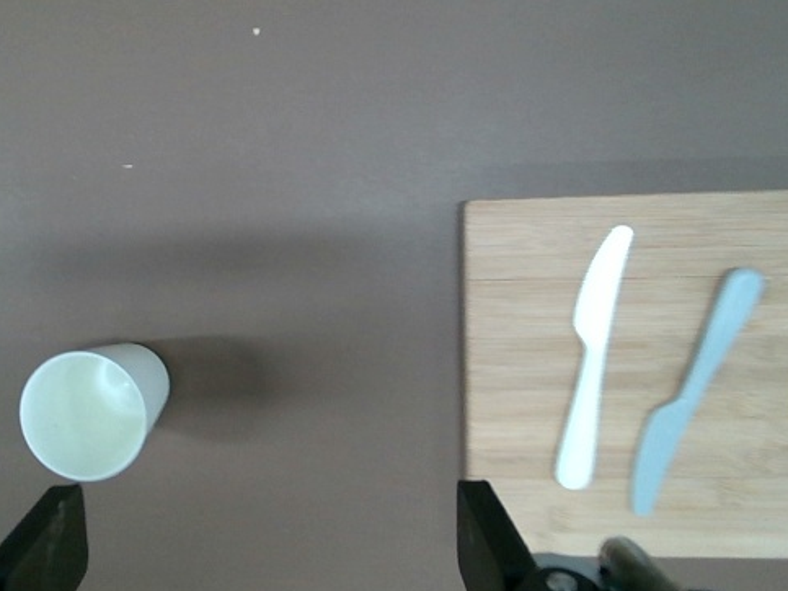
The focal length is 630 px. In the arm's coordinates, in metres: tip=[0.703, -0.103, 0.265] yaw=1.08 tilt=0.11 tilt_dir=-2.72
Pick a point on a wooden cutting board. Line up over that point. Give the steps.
Wooden cutting board: pixel (521, 376)
Where the gripper would land: (327, 330)
Error right in the image ≈ 0.127 m
Error up in the image ≈ -0.027 m
Image right, in the arm's axes = (cos(yaw), sin(yaw)) = (cos(1.08), sin(1.08)) = (0.471, 0.882)
Image up, in the arm's axes = (-sin(yaw), cos(yaw)) = (-0.882, 0.471)
Move = error right · image right + error up · image up = 0.127 · (0.471, 0.882) + (-0.027) · (-0.882, 0.471) = (0.084, 0.099) m
New position = tip + move = (0.703, -0.103) + (0.084, 0.099) = (0.787, -0.004) m
Distance to move = √(0.084² + 0.099²) = 0.130 m
Lined up to begin with (within 0.02 m)? 0.130 ≥ 0.02, so no
